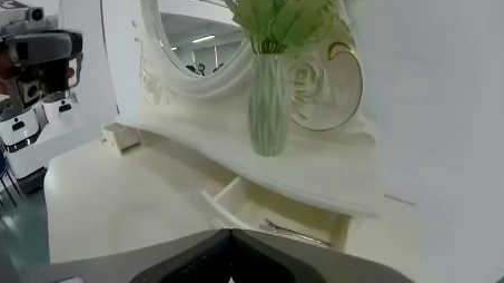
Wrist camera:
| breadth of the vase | 4.8 cm |
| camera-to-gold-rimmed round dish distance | 21.2 cm |
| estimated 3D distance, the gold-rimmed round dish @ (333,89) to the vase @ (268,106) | 10.7 cm |
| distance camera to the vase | 19.1 cm |
